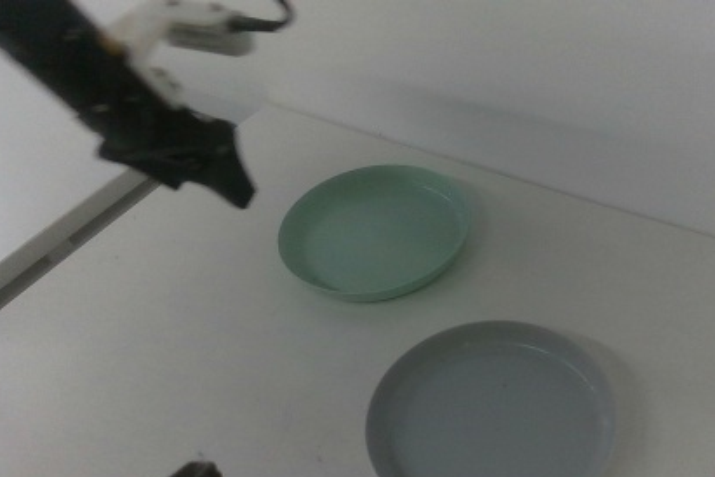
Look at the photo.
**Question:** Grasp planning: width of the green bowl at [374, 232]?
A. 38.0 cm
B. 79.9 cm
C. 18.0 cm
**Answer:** C. 18.0 cm

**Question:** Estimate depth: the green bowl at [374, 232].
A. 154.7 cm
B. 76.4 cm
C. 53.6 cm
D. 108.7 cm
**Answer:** B. 76.4 cm

